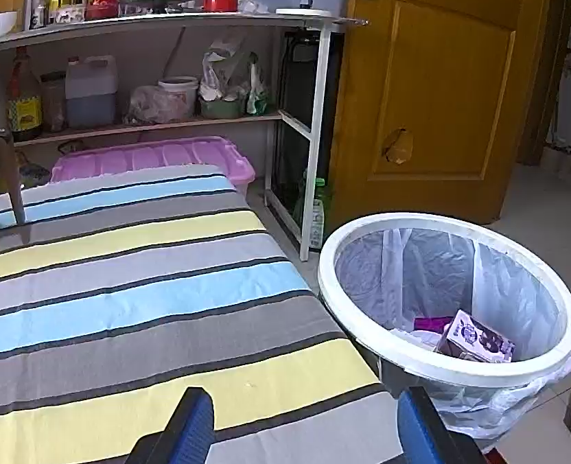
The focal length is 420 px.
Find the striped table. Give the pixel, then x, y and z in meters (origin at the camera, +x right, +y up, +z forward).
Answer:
(53, 327), at (-0.171, -0.065, 0.269)

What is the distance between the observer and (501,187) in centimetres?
160.0

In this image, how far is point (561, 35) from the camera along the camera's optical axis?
2.286 meters

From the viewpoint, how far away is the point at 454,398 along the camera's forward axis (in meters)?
0.261

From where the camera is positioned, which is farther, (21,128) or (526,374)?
(21,128)

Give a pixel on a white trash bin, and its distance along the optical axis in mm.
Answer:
[451, 224], 446 mm

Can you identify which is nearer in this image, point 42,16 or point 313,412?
point 313,412

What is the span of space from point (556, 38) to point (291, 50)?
2.207 m

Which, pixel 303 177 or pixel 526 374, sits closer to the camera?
pixel 526 374

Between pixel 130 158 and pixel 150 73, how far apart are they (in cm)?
36.6

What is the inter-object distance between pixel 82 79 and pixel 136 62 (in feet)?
0.727

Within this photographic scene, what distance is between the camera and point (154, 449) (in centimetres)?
8.1

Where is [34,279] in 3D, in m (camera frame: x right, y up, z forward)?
(-0.218, -0.034, 0.318)

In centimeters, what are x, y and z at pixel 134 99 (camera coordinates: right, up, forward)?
(-46.2, 41.3, 119.4)

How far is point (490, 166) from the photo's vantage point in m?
1.523

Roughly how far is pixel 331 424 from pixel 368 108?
1.183m

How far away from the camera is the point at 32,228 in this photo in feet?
1.286

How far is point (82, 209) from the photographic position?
1.423 ft

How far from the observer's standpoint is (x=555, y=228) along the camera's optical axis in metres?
1.754
